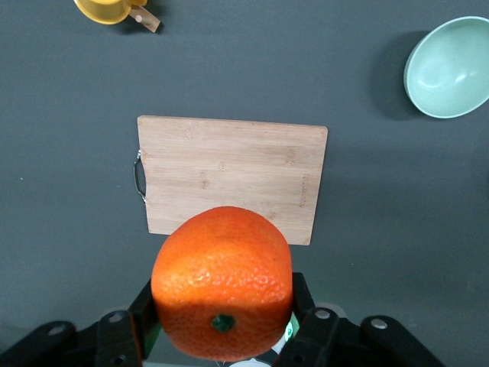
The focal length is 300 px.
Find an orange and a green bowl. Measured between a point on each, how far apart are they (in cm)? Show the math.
Orange: at (221, 283), depth ≈ 11.7 cm
Green bowl: at (450, 67), depth ≈ 45.5 cm
Gap in the image plane ≈ 39.5 cm
Depth gap = 45.5 - 11.7 = 33.8 cm
Total distance = sqrt(gap in the image plane^2 + depth gap^2) = sqrt(39.5^2 + 33.8^2) = 52.0 cm
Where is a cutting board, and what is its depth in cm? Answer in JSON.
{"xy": [229, 172], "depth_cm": 54.2}
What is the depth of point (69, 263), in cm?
66.3
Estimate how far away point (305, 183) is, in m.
0.541
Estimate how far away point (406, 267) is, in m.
0.616
